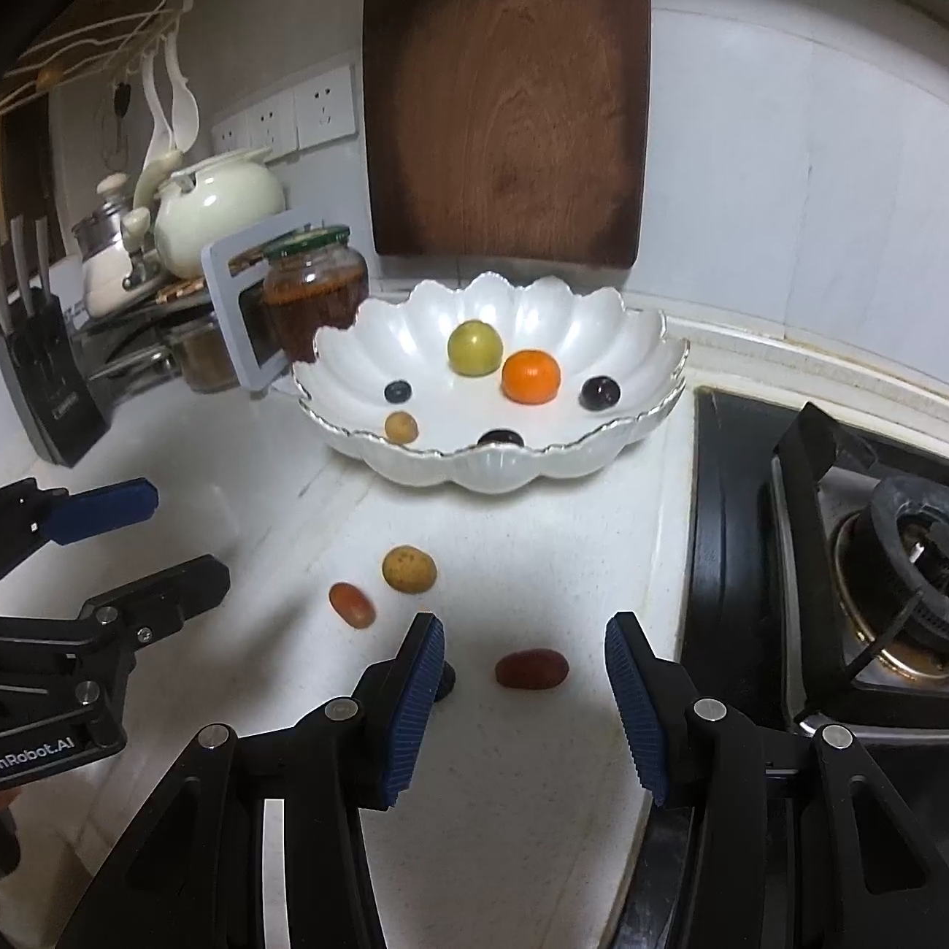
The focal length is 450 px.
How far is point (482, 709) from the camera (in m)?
0.185
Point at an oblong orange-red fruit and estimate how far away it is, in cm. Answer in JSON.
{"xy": [352, 604], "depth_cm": 21.2}
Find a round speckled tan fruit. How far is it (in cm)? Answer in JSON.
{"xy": [409, 568], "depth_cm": 21.8}
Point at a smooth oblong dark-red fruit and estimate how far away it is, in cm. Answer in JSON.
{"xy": [531, 669], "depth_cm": 18.6}
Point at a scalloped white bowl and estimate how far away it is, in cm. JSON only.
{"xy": [591, 322], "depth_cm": 38.5}
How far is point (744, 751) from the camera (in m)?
0.061
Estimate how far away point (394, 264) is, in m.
0.444
